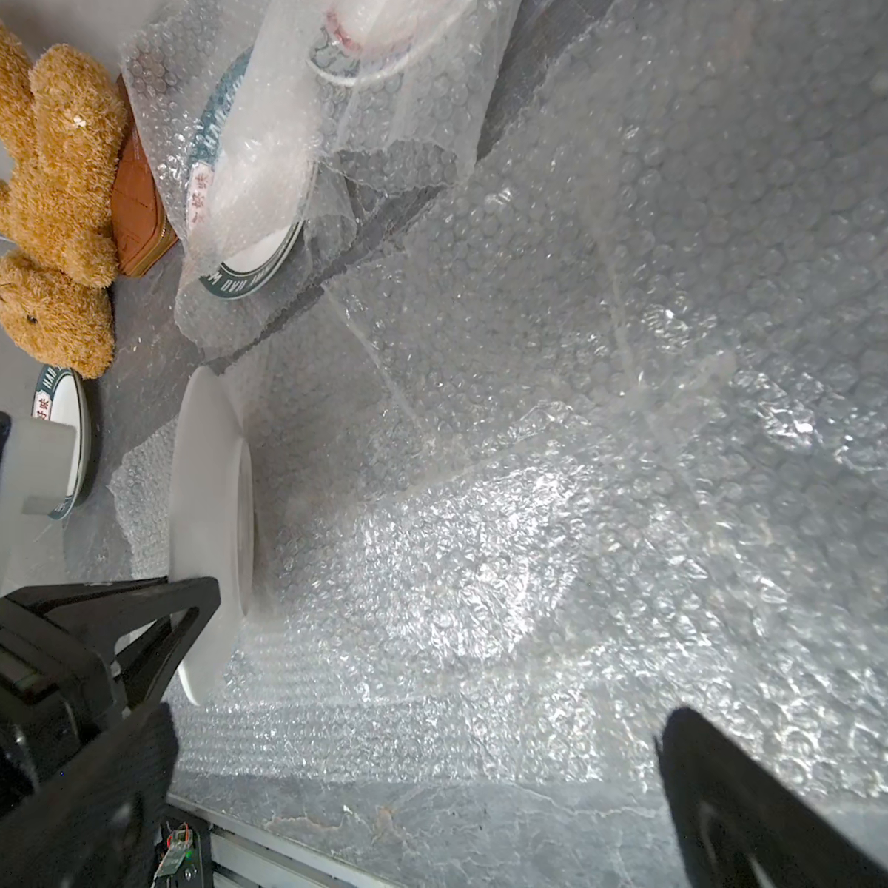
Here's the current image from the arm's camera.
jaw tip to the bubble wrap sheet at column 713, row 430 distance:
17.4 centimeters
